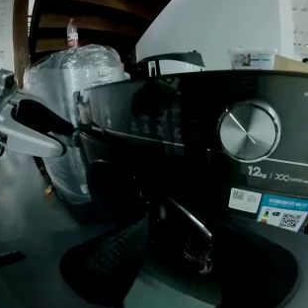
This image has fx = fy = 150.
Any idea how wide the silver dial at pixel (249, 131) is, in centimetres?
Approx. 6.3 centimetres.

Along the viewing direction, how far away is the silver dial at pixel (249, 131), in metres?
Approx. 0.142 metres.

